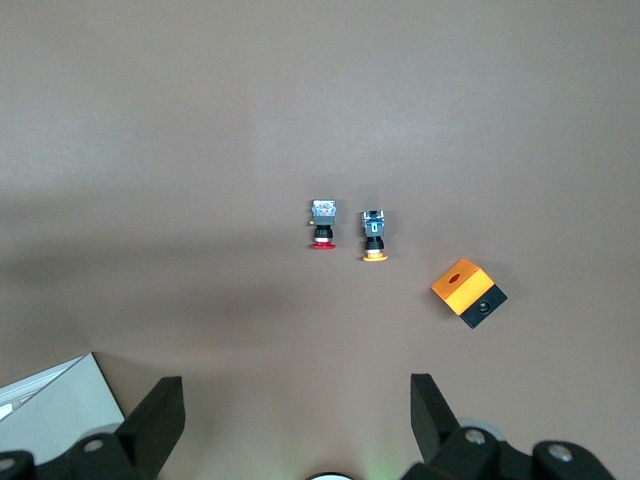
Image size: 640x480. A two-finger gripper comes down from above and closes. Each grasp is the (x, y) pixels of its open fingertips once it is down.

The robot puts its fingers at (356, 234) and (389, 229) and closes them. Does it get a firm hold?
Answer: Yes

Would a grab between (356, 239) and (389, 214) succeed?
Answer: Yes

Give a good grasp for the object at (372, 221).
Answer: [[357, 236], [388, 232]]

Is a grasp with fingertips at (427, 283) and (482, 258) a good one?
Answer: No

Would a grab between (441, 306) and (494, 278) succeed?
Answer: Yes

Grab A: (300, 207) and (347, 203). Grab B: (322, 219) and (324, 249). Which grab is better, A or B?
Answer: A

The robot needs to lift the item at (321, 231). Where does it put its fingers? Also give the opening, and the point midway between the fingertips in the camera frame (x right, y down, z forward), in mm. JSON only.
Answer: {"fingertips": [[307, 223], [340, 223]], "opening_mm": 53, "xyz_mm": [3, -28, 613]}

